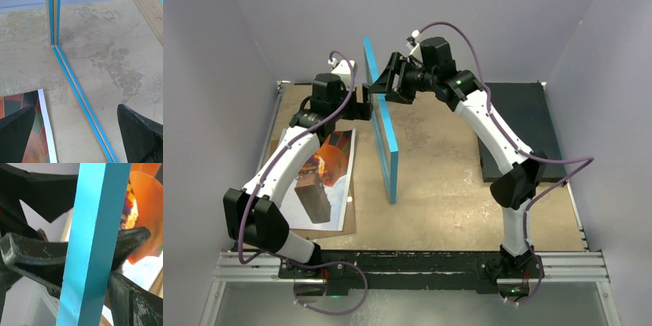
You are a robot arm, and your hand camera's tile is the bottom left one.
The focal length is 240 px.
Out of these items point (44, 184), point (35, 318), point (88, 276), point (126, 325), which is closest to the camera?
point (126, 325)

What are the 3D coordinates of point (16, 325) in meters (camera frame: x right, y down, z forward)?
(-0.249, 0.308, 0.891)

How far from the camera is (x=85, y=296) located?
135mm

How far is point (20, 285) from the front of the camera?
81.4 cm

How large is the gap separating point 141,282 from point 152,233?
0.344 ft

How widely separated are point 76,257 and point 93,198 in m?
0.034

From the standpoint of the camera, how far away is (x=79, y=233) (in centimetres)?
13.2

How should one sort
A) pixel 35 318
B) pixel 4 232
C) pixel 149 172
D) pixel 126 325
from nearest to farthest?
1. pixel 126 325
2. pixel 4 232
3. pixel 149 172
4. pixel 35 318

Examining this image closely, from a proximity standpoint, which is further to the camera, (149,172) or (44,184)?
(149,172)

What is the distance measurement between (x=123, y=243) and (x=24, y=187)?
0.110m

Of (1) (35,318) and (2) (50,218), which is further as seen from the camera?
(1) (35,318)

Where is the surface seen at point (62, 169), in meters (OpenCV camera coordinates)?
(-0.055, -0.207, 0.674)

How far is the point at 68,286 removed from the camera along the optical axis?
0.140 meters

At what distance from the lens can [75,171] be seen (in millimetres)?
699

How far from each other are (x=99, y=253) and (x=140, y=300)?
0.134 ft

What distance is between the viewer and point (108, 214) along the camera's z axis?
12.7 centimetres

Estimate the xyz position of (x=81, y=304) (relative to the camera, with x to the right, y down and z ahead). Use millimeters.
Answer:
(0, 33, 134)

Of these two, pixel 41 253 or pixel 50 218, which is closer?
pixel 41 253

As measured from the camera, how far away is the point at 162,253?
468 millimetres

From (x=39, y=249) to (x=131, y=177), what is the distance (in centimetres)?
42.1

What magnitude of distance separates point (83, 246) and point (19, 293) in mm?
752

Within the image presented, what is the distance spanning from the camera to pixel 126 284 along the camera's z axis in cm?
11.7

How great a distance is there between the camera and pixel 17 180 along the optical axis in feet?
0.740
